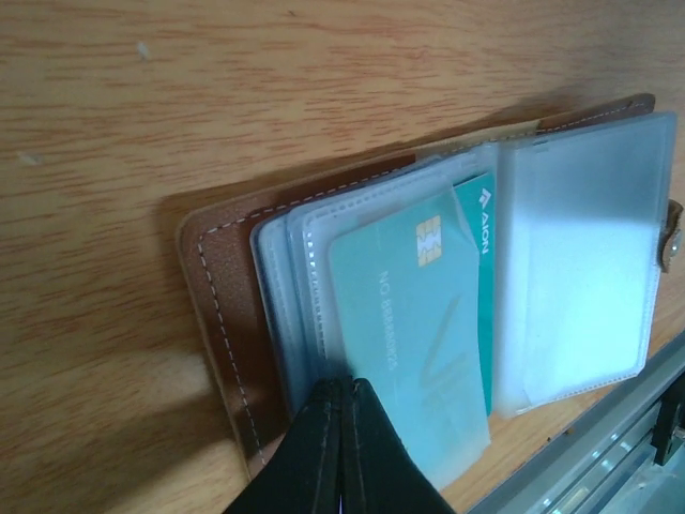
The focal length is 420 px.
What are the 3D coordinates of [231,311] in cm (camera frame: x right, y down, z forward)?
(-2.0, 1.1, 8.0)

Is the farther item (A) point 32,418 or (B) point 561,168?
(B) point 561,168

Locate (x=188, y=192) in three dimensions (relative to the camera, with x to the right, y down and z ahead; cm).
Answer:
(-2.7, -1.1, 7.5)

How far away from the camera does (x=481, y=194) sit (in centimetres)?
10.5

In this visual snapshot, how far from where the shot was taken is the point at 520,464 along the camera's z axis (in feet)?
0.642

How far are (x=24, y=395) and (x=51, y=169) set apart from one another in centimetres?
3.7

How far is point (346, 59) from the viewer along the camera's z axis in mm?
85

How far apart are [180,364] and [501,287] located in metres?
0.091

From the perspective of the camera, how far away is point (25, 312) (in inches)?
2.56

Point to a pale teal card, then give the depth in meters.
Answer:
(412, 322), 0.101 meters

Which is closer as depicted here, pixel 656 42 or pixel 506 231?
pixel 506 231

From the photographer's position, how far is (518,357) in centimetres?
13.7

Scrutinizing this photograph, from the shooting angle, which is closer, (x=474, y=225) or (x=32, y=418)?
(x=32, y=418)

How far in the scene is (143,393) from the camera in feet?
0.262

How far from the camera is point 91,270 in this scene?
0.069 meters

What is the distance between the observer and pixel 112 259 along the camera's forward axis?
0.070 metres

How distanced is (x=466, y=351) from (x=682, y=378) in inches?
12.22

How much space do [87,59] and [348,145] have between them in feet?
0.163
